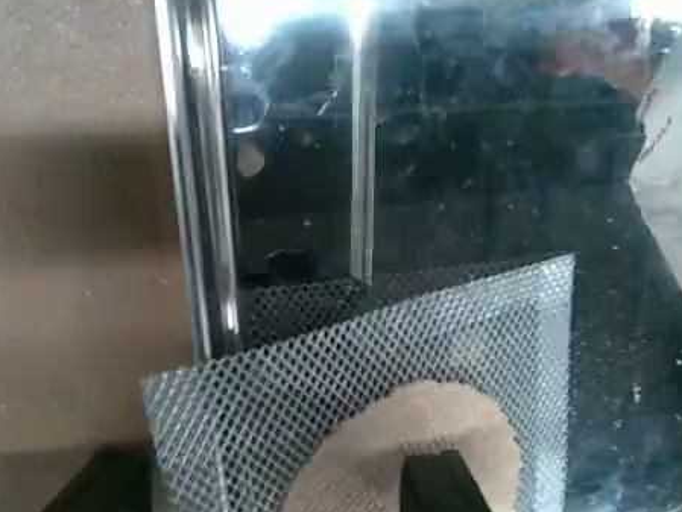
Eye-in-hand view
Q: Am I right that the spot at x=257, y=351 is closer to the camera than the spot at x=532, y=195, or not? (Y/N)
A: Y.
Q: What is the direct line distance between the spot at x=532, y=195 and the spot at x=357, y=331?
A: Approx. 6.4 centimetres.
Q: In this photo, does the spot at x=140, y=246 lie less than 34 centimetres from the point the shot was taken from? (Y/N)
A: Y.
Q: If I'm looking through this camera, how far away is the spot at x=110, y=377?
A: Approx. 14.6 centimetres.
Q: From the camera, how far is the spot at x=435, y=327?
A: Approx. 15.4 centimetres.
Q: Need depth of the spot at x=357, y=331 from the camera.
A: Approx. 14.5 centimetres.
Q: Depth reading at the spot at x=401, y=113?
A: Approx. 15.0 centimetres.
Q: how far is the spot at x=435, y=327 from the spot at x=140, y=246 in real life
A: Approx. 7.7 centimetres.
